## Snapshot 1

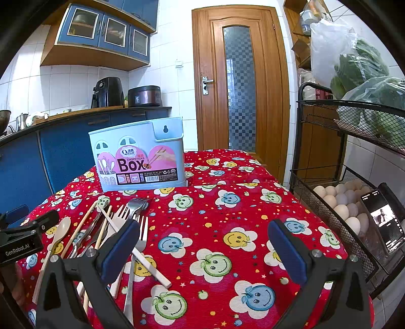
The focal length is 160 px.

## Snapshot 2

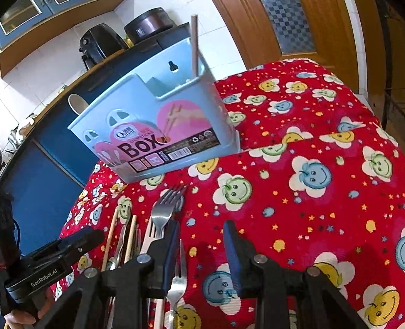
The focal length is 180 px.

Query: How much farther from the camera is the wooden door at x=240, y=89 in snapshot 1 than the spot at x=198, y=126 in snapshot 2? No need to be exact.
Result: 107 centimetres
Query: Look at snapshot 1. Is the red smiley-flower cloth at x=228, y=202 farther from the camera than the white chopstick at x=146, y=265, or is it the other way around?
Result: the red smiley-flower cloth
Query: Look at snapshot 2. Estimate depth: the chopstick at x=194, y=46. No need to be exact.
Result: 12 centimetres
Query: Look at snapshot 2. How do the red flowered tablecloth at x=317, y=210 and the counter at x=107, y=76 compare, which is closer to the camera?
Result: the red flowered tablecloth
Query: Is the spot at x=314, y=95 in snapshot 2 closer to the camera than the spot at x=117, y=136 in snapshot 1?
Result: yes
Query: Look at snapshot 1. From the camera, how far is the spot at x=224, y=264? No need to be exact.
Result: 12 centimetres
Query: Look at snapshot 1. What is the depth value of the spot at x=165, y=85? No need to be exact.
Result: 140 centimetres
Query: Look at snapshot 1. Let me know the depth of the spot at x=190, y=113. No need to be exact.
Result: 145 centimetres
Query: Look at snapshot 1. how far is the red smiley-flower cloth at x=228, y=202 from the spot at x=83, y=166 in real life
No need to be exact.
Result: 75 centimetres
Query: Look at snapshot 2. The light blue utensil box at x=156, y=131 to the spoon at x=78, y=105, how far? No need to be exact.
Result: 15 centimetres
